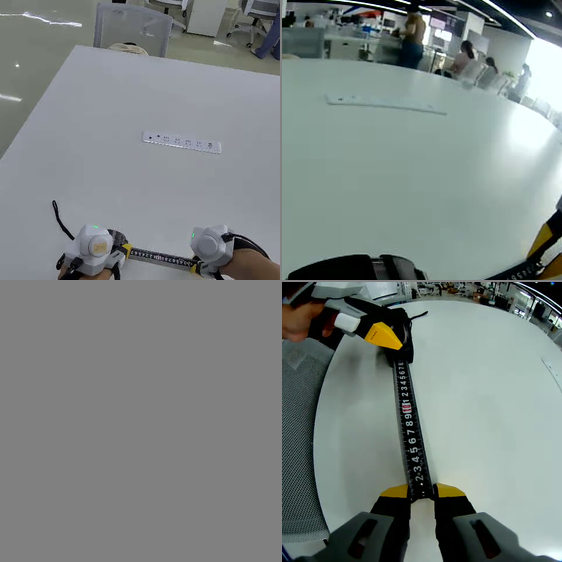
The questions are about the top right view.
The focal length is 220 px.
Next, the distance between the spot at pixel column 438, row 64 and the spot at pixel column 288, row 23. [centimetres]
about 252.0 cm
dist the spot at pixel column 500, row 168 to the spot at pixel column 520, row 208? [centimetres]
about 10.4 cm
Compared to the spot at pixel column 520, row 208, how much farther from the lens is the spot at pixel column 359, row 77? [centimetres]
about 36.7 cm
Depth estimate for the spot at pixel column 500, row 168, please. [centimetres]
about 40.1 cm
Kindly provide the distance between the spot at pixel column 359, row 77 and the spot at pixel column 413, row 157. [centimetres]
about 46.5 cm
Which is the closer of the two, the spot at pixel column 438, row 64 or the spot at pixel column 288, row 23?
the spot at pixel column 288, row 23
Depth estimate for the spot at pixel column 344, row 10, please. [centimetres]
about 511.1 cm
